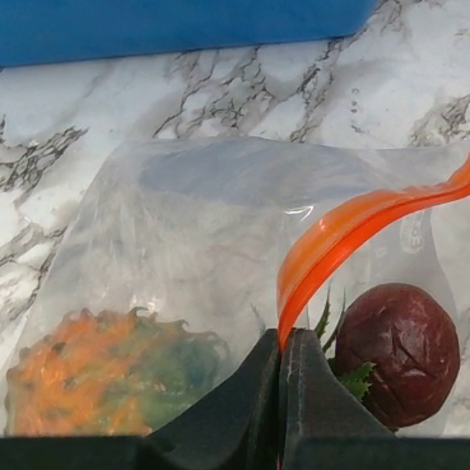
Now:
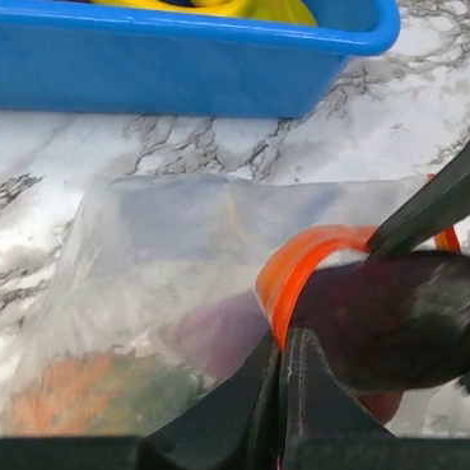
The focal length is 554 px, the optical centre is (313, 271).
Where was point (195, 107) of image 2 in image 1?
[237, 37]
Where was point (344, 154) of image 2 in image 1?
[404, 70]
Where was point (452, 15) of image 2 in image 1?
out of view
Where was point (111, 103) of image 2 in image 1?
[148, 42]
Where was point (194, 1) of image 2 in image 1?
out of view
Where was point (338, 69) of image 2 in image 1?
out of view
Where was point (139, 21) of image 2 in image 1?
out of view
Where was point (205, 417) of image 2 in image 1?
on the gripper
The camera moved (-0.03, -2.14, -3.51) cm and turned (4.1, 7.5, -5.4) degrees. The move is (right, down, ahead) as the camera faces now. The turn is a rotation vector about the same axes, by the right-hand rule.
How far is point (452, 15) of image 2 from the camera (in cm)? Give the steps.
Same point in image 1: out of view, so can't triangulate
Depth ≈ 64.4 cm
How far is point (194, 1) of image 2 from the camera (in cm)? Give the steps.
Same point in image 1: out of view, so can't triangulate
Depth ≈ 48.8 cm
